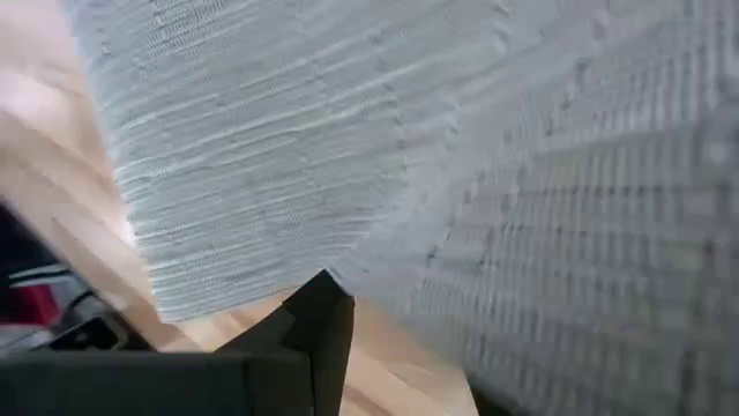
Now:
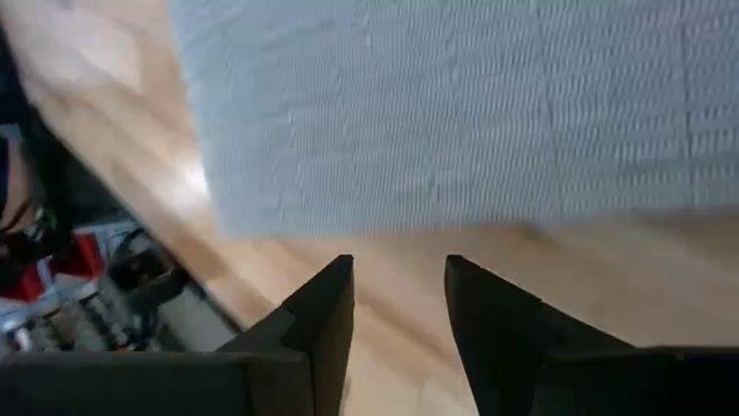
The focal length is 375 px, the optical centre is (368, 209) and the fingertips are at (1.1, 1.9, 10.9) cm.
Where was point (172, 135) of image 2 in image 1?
[110, 199]
